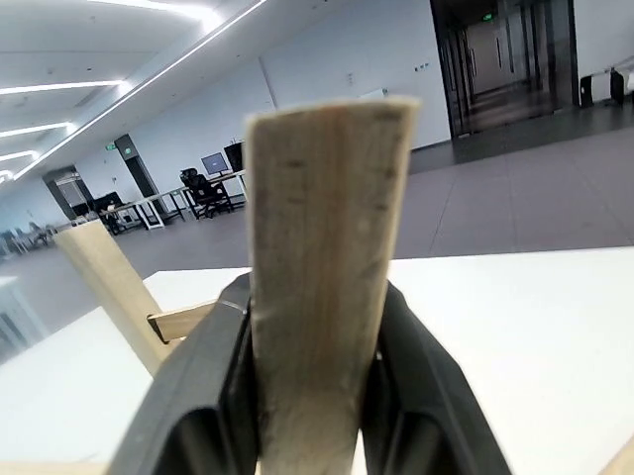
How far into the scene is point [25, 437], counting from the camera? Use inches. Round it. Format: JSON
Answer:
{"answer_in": 15}
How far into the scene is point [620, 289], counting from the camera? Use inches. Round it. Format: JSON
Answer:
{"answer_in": 11}
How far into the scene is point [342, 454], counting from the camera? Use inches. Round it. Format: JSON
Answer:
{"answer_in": 3}
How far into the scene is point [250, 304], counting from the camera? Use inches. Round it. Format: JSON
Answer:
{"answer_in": 3}
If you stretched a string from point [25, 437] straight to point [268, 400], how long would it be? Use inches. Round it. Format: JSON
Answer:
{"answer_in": 20}
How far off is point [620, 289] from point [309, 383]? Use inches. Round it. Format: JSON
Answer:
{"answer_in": 14}
